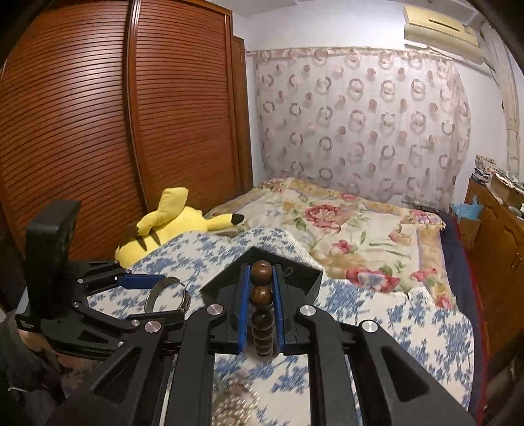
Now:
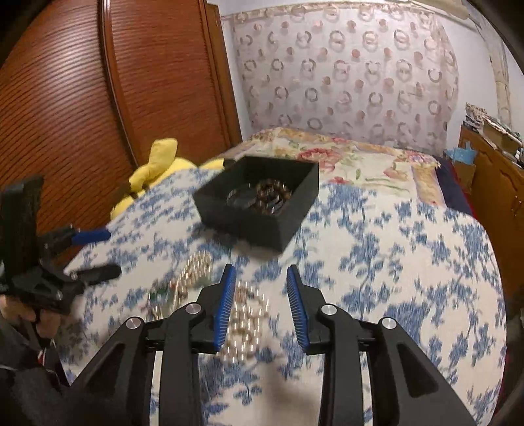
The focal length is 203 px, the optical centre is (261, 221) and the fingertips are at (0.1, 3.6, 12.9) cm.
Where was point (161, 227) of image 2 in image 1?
[167, 301]
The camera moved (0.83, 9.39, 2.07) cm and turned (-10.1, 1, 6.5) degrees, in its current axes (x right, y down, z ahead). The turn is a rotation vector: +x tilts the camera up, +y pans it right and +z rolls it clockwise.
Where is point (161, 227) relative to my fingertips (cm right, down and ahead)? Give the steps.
Same point in image 1: (167, 301)
Lens distortion: too large to triangulate
Depth ≈ 30.6 cm
Right of the camera ≈ -16.5 cm
Down from the camera ≈ 1.1 cm
Offset = (right, down, depth) − fingertips = (-16.5, 1.1, 30.6) − (0.1, 3.6, 12.9) = (-16.6, -2.5, 17.7) cm
Would the fingertips close on that exact spot? no
